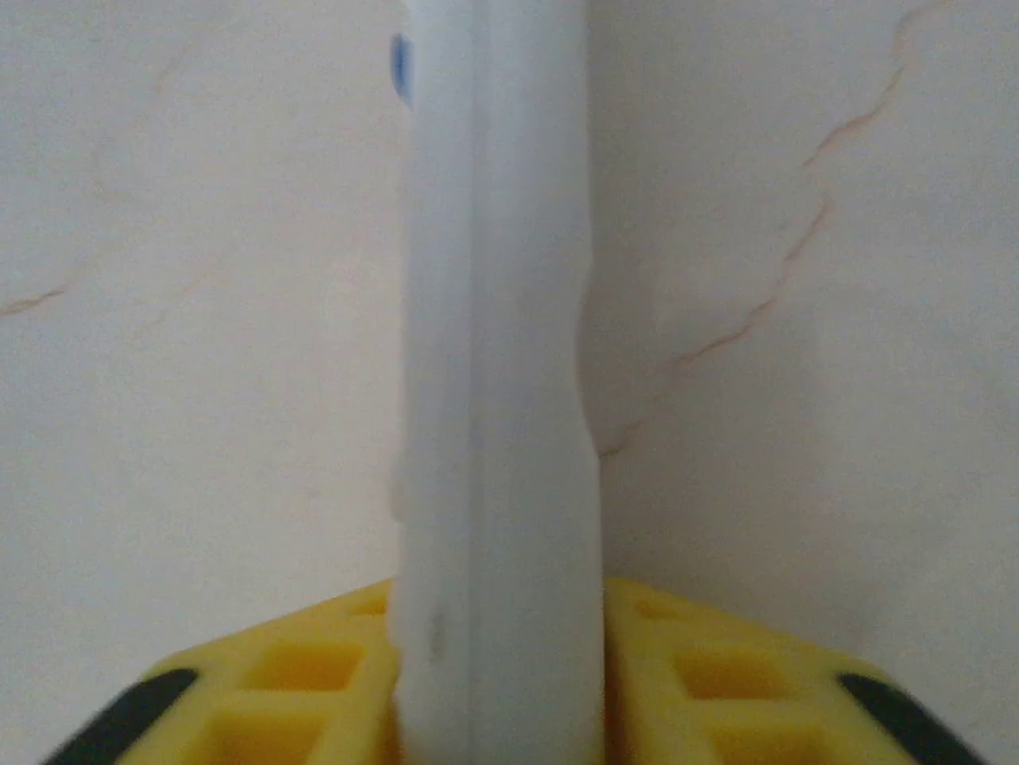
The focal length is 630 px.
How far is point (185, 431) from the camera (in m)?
0.12
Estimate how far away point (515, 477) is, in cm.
6.5
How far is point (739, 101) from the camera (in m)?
0.09
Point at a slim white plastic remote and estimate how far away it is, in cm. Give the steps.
Pixel: (497, 601)
Edge pixels: (406, 382), (577, 382)
Size in pixels = 577 − 406 = 171 px
Real size ≈ 1.9 cm
Distance from the camera = focal length × real size ÷ size in pixels = 630 × 1.9 ÷ 171 = 7.0 cm
